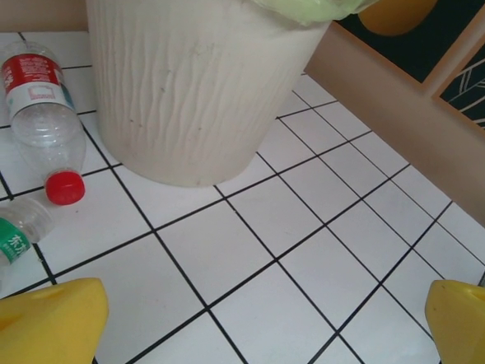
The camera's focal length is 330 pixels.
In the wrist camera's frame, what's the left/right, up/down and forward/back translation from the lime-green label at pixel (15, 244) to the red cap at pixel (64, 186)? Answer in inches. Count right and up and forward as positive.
[0.5, 1.7, 1.7]
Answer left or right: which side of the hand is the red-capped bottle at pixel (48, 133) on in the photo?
left
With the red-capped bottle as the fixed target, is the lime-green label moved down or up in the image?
up
